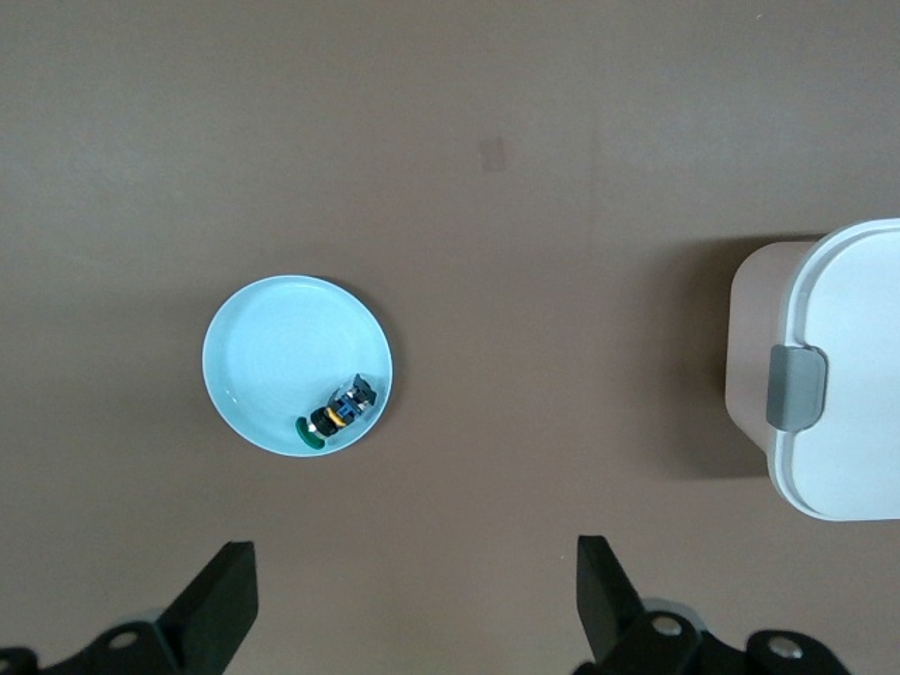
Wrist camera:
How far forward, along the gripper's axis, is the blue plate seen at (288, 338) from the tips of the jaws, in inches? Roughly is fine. 15 in.
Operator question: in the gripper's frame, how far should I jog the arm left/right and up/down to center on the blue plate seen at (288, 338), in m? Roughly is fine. The in-plane displacement from the gripper axis to the blue plate seen at (288, 338) amounts to 0.15 m to the left and 0.03 m up.
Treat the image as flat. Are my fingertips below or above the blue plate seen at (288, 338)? In the image, the fingertips are below the blue plate seen at (288, 338).
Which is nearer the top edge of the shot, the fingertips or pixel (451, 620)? The fingertips are closer to the top edge than pixel (451, 620).
